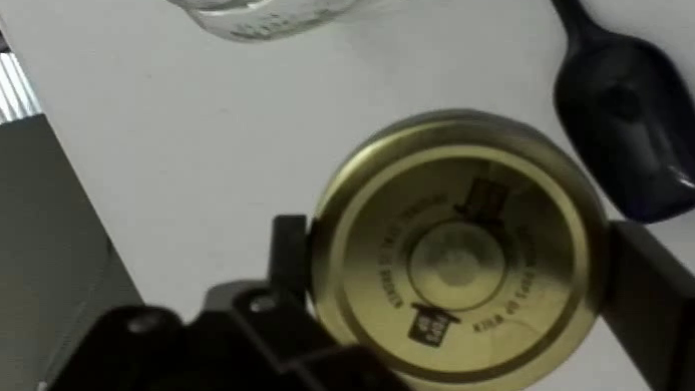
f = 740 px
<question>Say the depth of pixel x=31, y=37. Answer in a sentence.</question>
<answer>It's about 0.449 m away.</answer>
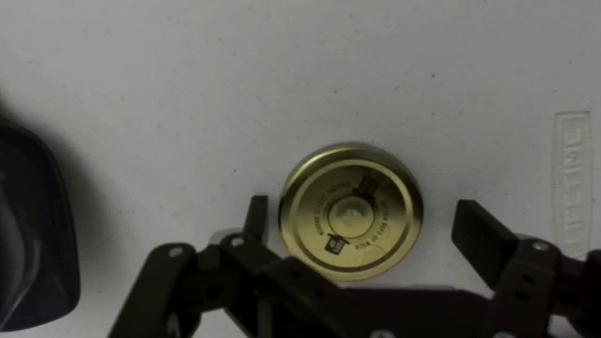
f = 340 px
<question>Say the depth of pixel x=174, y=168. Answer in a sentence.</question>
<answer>It's about 0.155 m away.</answer>
